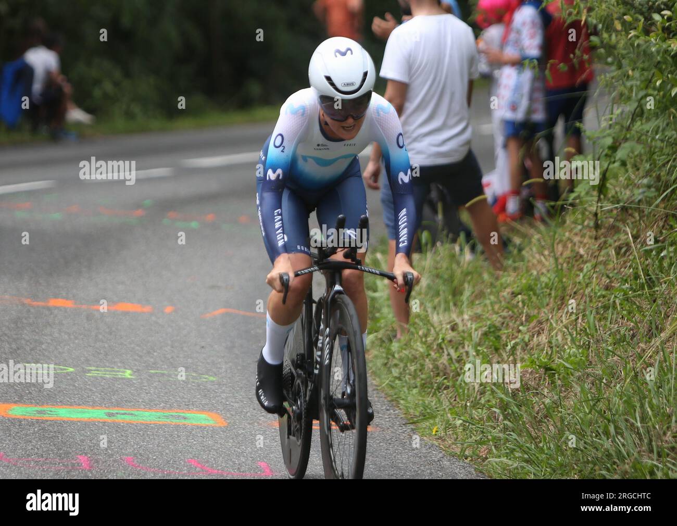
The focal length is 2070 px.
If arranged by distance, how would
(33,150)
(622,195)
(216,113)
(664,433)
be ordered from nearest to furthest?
(664,433), (622,195), (33,150), (216,113)

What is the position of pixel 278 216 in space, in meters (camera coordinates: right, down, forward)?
(-0.27, -0.21, 9.33)

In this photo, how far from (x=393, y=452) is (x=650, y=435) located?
2.10 meters

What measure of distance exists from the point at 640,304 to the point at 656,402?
1.99 m

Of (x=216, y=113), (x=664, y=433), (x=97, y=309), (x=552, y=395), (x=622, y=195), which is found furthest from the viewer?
(x=216, y=113)

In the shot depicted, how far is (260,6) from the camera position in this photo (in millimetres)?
44469

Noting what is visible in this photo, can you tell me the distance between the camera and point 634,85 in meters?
12.0

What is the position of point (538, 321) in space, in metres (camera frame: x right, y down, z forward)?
(1.17, 0.34, 12.16)

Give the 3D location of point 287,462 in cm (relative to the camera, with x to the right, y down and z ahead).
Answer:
(-24, 96, 997)

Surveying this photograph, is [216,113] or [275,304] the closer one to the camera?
[275,304]

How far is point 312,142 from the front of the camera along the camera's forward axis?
969cm

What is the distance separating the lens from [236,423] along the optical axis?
444 inches

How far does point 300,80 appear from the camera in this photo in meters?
45.9

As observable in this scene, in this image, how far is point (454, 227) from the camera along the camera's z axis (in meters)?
17.3

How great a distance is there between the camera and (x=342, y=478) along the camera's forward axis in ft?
29.6

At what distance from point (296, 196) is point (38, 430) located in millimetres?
1845

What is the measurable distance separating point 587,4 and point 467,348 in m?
2.14

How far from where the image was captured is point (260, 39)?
44344 millimetres

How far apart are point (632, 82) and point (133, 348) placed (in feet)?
12.9

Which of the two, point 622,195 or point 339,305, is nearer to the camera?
point 339,305

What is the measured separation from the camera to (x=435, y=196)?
58.7 ft

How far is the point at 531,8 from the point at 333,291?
882 centimetres

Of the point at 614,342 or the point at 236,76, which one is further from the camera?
the point at 236,76
